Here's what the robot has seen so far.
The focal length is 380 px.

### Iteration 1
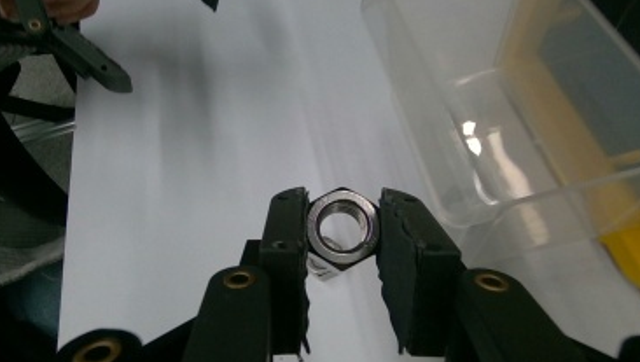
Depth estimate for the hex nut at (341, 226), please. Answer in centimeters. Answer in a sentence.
The camera is separated from the hex nut at (341, 226) by 23.1cm.

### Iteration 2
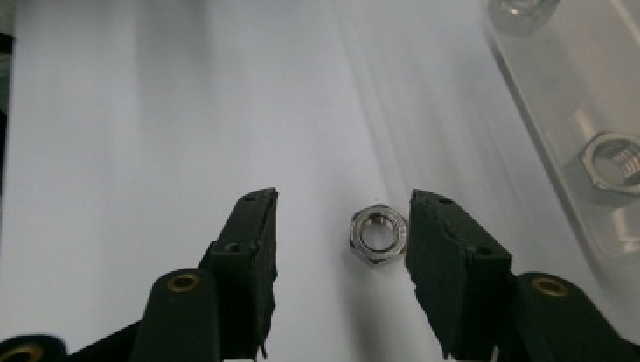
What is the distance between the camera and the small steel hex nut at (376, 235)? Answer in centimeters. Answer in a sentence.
In camera coordinates, the small steel hex nut at (376, 235) has a depth of 15.3cm.
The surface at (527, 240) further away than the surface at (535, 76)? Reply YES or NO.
NO
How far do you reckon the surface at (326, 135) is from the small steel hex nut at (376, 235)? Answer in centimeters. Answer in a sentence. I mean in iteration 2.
In the real scene, the surface at (326, 135) and the small steel hex nut at (376, 235) are separated by 5.2cm, point to point.
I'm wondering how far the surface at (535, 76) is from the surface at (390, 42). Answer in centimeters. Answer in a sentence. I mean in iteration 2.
Between the surface at (390, 42) and the surface at (535, 76), the distance is 6.8cm.

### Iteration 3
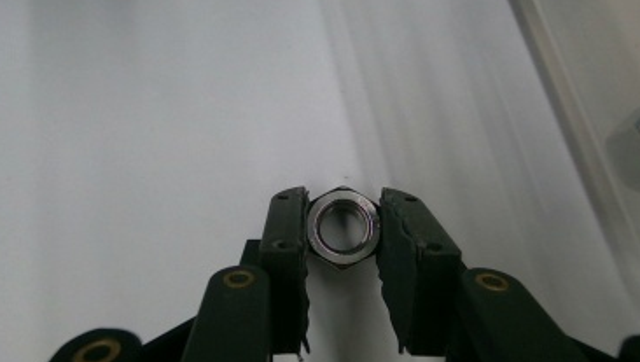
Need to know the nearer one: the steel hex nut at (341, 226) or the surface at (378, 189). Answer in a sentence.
Between the steel hex nut at (341, 226) and the surface at (378, 189), the lens is nearest to the steel hex nut at (341, 226).
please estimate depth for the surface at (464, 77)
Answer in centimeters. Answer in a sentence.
From the look of it, the surface at (464, 77) is 13.2cm from the camera.
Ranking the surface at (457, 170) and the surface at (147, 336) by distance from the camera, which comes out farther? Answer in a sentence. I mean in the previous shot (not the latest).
Of the pair the surface at (457, 170) and the surface at (147, 336), the one farther out is the surface at (457, 170).
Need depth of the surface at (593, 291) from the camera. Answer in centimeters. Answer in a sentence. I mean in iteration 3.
Looking through the camera, the surface at (593, 291) is about 11.1cm away.
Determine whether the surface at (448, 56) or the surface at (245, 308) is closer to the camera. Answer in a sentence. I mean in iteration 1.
Of the surface at (448, 56) and the surface at (245, 308), the lower depth value goes to the surface at (245, 308).
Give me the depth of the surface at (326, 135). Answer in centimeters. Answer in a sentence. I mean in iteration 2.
Seen from the camera, the surface at (326, 135) lies at a depth of 17.6cm.
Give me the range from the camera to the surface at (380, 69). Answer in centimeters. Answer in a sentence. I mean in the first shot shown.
Relative to the camera, the surface at (380, 69) sits at a depth of 28.6cm.
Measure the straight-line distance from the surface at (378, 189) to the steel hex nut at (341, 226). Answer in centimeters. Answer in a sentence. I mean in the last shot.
Measured point to point, the surface at (378, 189) and the steel hex nut at (341, 226) are 2.8cm apart.
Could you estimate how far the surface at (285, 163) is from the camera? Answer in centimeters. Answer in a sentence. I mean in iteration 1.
Along the camera's viewing axis, the surface at (285, 163) is 25.9cm out.
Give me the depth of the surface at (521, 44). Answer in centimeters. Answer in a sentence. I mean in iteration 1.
From the look of it, the surface at (521, 44) is 20.9cm from the camera.
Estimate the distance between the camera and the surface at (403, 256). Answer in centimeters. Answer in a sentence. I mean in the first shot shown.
The distance between the lens and the surface at (403, 256) is 8.0cm.
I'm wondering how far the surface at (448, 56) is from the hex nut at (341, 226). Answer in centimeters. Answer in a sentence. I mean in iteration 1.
Taking depth into account, the hex nut at (341, 226) and the surface at (448, 56) are 11.6cm apart.
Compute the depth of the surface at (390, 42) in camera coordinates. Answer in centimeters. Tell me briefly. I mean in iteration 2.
From the lens, the surface at (390, 42) is about 19.1cm away.
